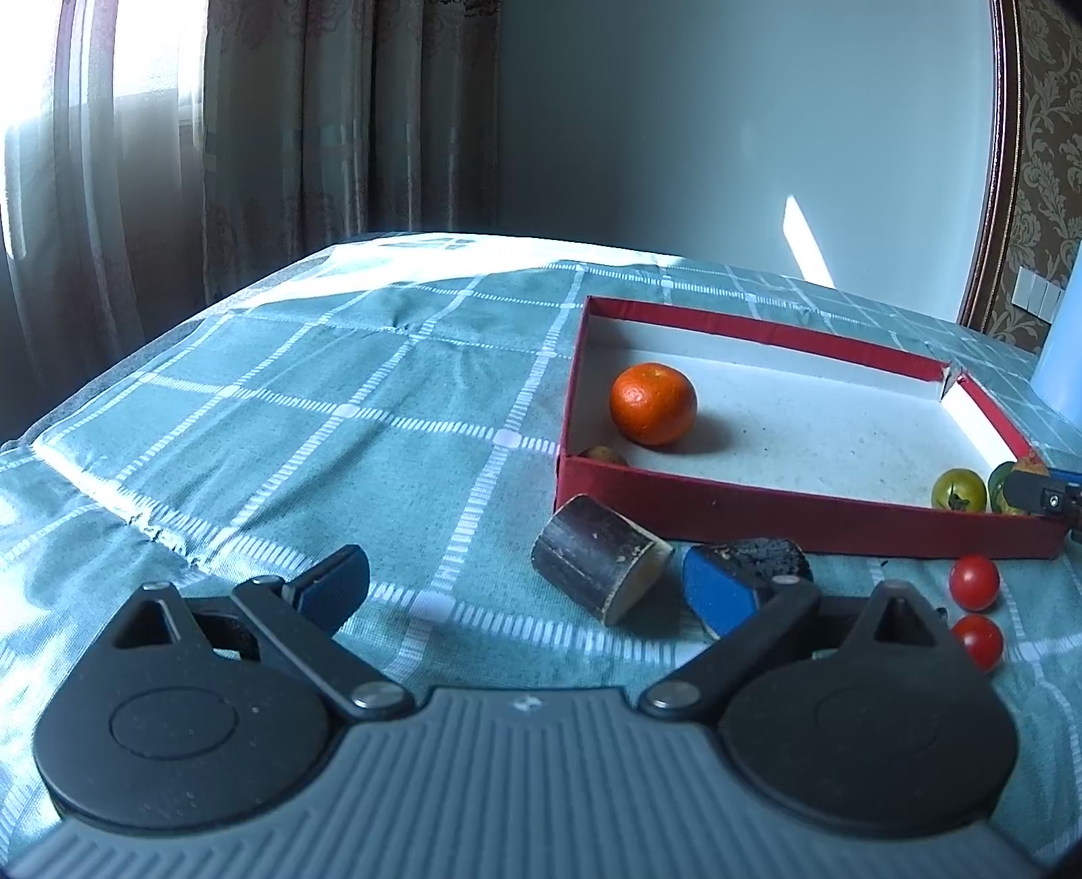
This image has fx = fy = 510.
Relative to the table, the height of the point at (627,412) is 0.020 m.
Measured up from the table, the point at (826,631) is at 0.064 m.
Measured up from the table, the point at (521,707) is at 0.077 m.
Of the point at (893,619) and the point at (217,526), the point at (217,526) is lower.
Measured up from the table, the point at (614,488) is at 0.025 m.
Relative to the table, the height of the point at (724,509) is 0.022 m.
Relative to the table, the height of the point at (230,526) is 0.000 m.
